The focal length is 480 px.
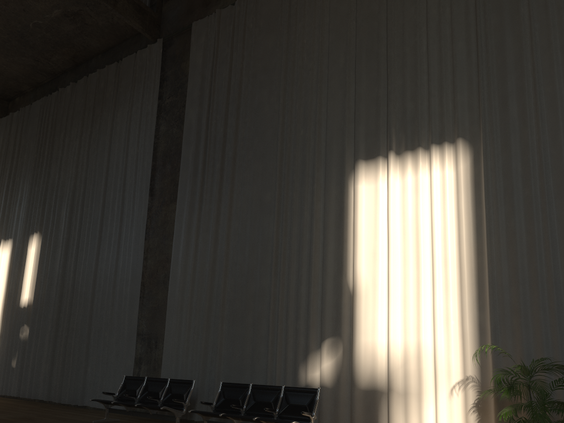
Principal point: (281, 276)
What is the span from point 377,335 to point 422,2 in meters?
5.37

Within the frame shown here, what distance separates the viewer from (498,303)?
633 centimetres

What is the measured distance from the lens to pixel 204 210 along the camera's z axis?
31.7 ft

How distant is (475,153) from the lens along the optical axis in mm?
6869

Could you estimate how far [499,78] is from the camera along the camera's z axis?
6840 mm

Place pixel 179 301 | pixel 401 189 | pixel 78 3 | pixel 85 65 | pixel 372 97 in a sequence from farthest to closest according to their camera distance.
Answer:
pixel 85 65, pixel 78 3, pixel 179 301, pixel 372 97, pixel 401 189

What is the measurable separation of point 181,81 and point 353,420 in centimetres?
841

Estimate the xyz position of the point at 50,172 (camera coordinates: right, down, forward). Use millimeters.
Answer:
(-6421, -2914, 13452)

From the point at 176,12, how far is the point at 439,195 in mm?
8480

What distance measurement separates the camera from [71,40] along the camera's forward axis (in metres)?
12.8

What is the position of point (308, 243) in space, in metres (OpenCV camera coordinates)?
(0.44, -0.56, 8.18)

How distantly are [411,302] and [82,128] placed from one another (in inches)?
402

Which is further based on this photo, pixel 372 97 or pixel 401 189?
pixel 372 97

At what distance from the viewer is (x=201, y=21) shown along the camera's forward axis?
10785 mm

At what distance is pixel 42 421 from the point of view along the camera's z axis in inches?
335

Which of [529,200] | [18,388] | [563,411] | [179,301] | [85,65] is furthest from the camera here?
[85,65]

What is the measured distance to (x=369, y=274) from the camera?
7.44m

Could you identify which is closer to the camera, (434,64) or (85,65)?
(434,64)

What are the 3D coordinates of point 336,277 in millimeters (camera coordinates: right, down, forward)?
(877, 6, 7747)

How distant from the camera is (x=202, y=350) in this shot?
8988 millimetres

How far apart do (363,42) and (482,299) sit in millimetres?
4804

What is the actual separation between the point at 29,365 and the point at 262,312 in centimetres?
736

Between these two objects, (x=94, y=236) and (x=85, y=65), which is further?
(x=85, y=65)
